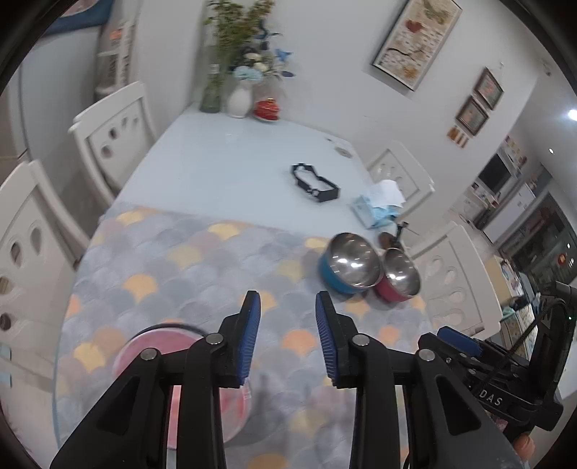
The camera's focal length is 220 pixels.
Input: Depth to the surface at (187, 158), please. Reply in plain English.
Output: In camera coordinates, the surface at (187, 158) has a depth of 528 mm.
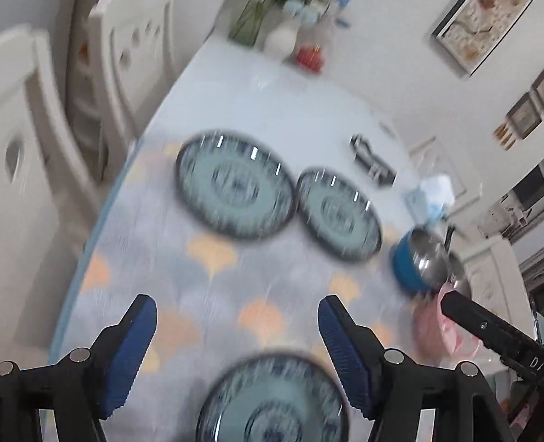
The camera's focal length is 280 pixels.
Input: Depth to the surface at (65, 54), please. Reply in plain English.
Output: In camera coordinates, the surface at (65, 54) has a depth of 726 mm.
